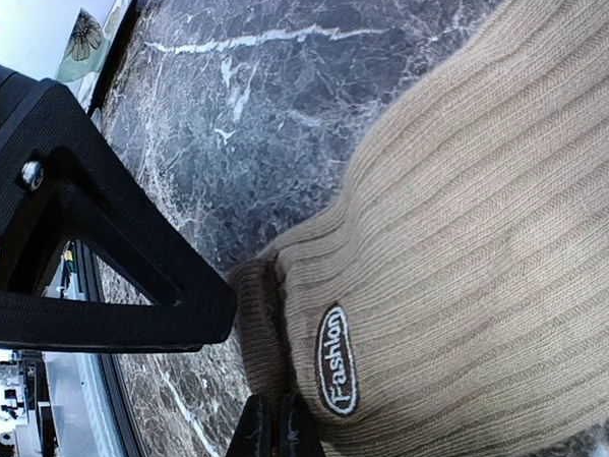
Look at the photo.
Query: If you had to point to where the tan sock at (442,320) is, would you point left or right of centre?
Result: right
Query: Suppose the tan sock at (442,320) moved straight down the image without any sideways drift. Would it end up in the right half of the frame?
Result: yes
